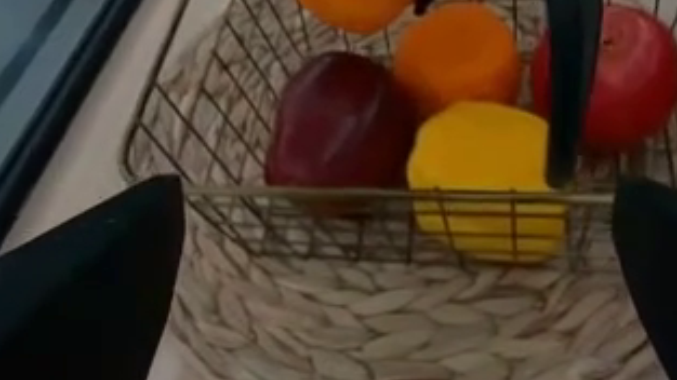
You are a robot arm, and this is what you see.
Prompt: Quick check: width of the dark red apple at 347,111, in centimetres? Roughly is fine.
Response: 8

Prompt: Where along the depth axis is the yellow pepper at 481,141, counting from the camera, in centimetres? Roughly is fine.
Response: 34

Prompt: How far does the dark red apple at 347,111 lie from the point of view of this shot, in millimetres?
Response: 374

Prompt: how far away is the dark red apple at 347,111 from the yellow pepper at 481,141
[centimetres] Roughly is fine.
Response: 7

